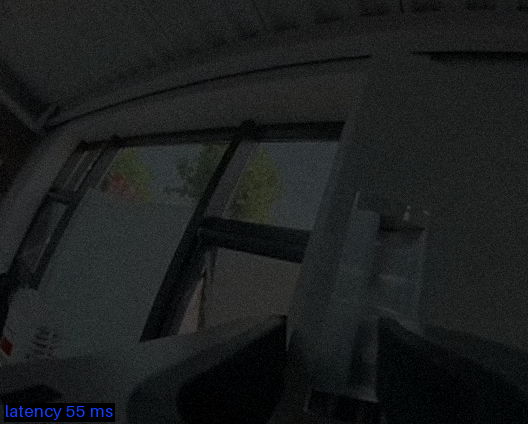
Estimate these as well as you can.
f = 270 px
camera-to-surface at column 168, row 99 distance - 173 cm
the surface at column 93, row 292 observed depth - 173 cm
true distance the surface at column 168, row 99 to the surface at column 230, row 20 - 67 cm
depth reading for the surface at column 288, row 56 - 119 cm
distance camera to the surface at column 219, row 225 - 130 cm
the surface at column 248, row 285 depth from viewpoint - 123 cm
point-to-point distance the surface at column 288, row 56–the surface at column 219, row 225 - 89 cm
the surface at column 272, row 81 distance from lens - 125 cm
